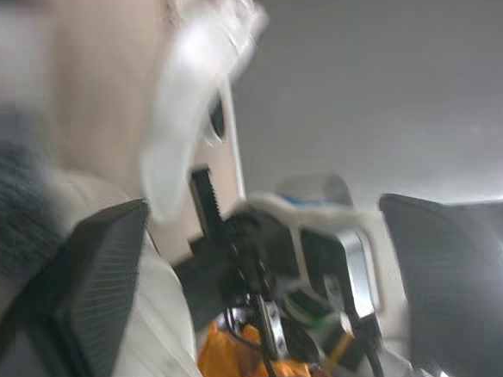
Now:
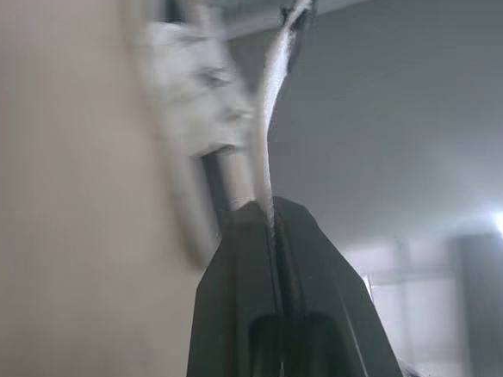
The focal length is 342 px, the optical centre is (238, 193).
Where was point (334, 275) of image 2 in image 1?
on the gripper
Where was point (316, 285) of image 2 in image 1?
on the gripper
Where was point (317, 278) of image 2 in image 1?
on the gripper
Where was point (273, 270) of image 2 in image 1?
on the gripper
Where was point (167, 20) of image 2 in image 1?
out of view
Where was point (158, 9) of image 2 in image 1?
out of view
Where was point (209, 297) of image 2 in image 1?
on the gripper
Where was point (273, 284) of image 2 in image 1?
on the gripper
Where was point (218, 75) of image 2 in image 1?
out of view
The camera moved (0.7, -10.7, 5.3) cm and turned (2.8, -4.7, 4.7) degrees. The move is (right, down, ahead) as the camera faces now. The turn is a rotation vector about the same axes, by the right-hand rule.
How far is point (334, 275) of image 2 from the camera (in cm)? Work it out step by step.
Same point in image 1: it moves with the camera, so can't triangulate
Depth: about 6.4 cm
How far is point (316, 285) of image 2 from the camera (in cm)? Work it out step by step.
Same point in image 1: it moves with the camera, so can't triangulate
Depth: about 6.2 cm
